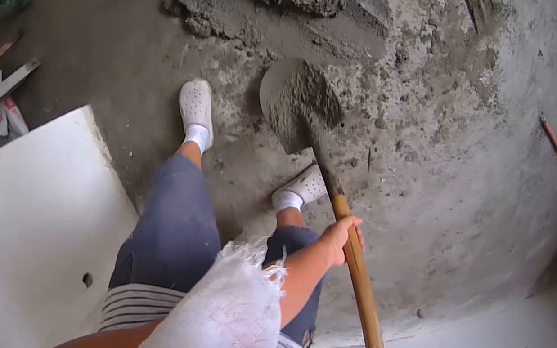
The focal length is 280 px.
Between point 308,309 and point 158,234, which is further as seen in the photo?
point 308,309

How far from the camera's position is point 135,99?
0.959m

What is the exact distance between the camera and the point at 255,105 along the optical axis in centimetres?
90.4

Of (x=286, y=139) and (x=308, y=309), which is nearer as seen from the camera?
(x=308, y=309)

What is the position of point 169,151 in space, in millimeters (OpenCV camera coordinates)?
(-435, -92, 1052)

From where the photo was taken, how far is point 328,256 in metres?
0.491

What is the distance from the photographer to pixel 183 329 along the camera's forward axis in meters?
0.132

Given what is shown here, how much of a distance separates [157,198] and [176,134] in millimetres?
554

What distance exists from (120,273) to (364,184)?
845 mm

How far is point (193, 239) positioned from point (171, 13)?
0.729m

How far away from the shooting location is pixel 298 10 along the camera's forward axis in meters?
0.735

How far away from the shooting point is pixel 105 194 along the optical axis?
97.0 centimetres

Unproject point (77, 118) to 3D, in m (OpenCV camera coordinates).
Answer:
(-0.781, -0.228, 0.867)

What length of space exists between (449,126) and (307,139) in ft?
1.862

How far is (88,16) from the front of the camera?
0.778 m

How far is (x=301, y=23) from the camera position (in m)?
0.765

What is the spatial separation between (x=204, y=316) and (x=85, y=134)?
1.069m

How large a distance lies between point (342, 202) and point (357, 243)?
0.098 metres

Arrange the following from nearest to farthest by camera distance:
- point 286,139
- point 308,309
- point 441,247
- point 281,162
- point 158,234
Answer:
point 158,234, point 308,309, point 286,139, point 281,162, point 441,247

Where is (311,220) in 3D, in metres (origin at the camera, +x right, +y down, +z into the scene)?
(0.130, 0.180, 1.072)

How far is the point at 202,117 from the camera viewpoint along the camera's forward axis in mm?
868

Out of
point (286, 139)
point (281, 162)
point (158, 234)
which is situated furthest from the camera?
point (281, 162)

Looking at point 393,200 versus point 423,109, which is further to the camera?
point 393,200
